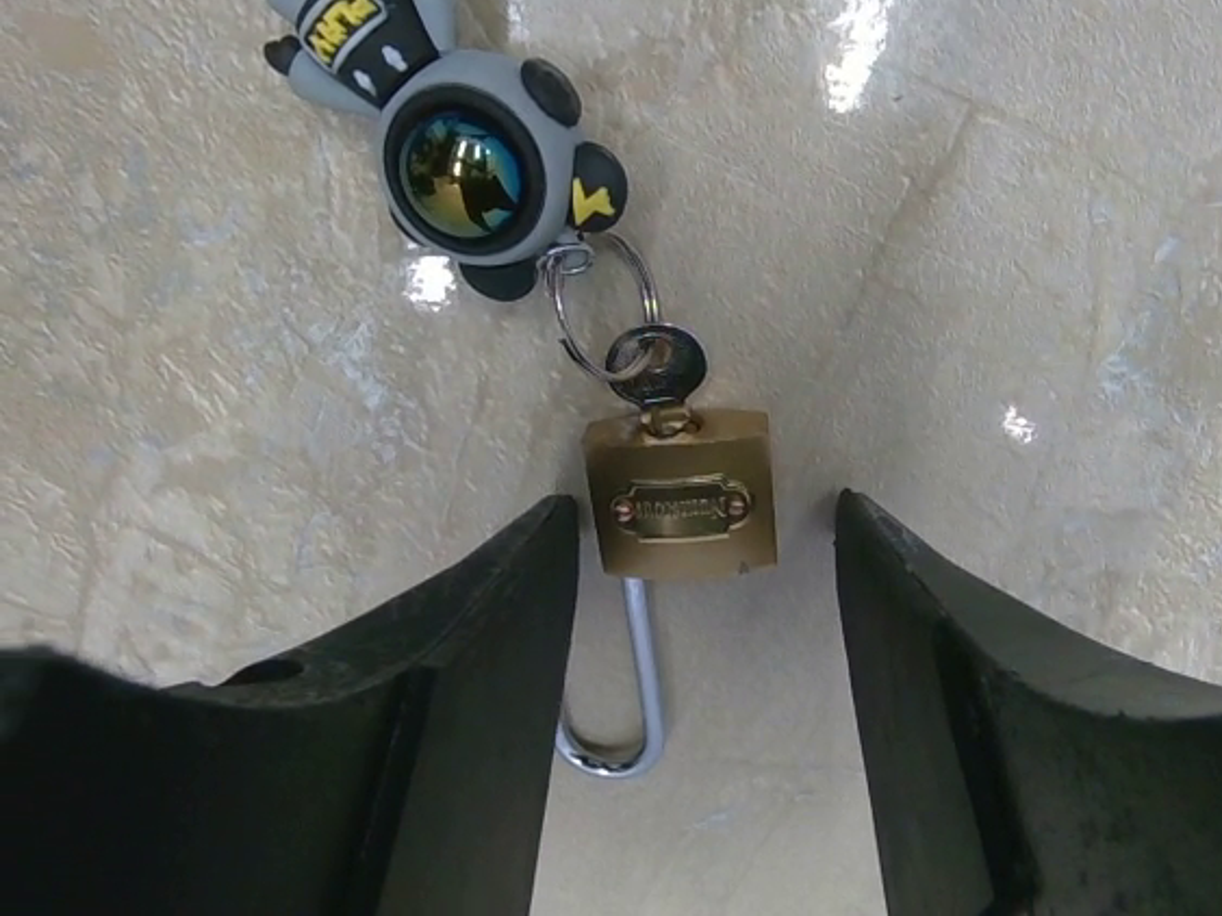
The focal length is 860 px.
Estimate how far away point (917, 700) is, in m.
0.086
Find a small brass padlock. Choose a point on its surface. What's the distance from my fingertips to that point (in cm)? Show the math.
Where the fingertips would meet: pixel (703, 511), depth: about 14.9 cm
Small brass padlock: pixel (678, 476), depth: about 13.5 cm
Ahead = object depth - fingertip depth = 13.5 - 14.9 = -1.4 cm
Right of the fingertips: about -0.4 cm
Down from the fingertips: about -0.7 cm
Total distance = sqrt(ahead^2 + right^2 + down^2) = sqrt((-1.4)^2 + (-0.4)^2 + (-0.7)^2) = 1.6 cm
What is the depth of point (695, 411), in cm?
14.2
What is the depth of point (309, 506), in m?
0.151
